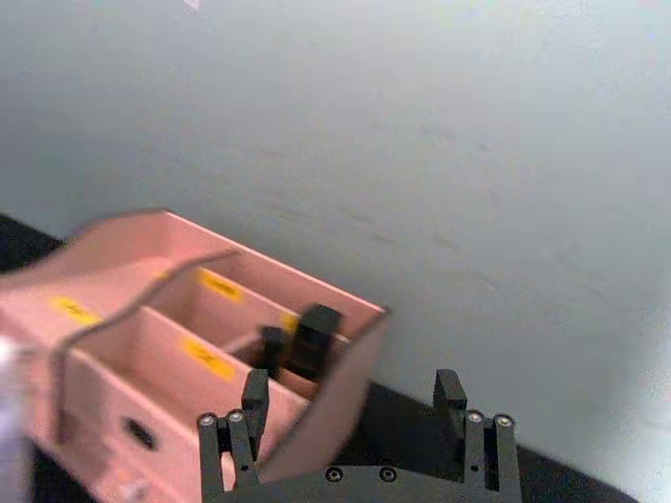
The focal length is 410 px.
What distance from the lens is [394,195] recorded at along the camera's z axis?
434 mm

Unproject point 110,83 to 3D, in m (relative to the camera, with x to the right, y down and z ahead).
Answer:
(-0.291, -0.220, 0.535)

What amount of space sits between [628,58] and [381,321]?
29.7 cm

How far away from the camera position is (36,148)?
0.613 m

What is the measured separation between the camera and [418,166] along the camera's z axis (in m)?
0.418

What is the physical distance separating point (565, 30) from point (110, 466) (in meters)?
0.500

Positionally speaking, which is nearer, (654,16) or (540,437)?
(654,16)

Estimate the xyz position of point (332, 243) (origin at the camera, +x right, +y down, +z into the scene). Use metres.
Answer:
(0.000, -0.009, 0.474)

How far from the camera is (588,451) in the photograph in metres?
0.427

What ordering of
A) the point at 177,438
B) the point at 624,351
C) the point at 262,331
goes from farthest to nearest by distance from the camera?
the point at 624,351, the point at 262,331, the point at 177,438

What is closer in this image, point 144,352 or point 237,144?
point 144,352

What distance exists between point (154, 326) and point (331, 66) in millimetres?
304

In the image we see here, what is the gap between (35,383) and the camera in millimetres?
317

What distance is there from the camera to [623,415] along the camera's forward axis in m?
0.407

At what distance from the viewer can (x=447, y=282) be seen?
43.7 centimetres

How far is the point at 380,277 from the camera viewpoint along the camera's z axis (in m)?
0.462

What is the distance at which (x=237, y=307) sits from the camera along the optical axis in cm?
35.7

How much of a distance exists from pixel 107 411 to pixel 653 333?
46.1 cm

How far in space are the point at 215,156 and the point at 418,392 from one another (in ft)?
1.220

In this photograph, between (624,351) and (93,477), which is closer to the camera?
(93,477)

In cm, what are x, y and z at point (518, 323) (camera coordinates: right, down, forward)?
(18.9, 7.3, 42.0)

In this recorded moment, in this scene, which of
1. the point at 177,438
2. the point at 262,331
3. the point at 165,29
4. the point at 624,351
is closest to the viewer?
the point at 177,438

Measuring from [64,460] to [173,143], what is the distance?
14.42 inches
